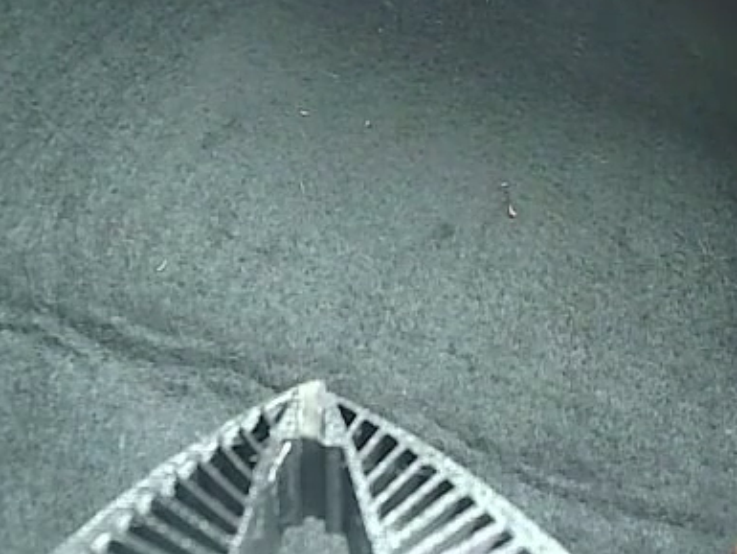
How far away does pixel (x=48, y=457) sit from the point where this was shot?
16.5 centimetres

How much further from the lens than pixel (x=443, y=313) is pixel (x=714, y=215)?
4.0 centimetres

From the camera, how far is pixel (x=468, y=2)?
26.9 centimetres

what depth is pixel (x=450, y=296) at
20.7 centimetres

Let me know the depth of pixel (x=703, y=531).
18.9 centimetres

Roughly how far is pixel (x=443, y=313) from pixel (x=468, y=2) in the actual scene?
11.5 centimetres

